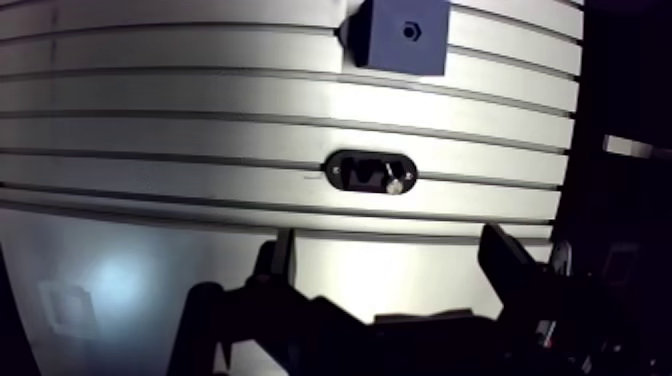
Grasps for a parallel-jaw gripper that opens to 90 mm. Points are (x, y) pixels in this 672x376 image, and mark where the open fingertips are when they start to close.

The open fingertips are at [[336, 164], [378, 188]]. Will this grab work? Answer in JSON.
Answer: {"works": false, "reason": "finger_hits_object"}

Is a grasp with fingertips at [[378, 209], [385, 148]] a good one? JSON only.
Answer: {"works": true}

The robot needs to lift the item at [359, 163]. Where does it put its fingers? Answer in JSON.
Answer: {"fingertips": [[376, 206], [379, 151]]}

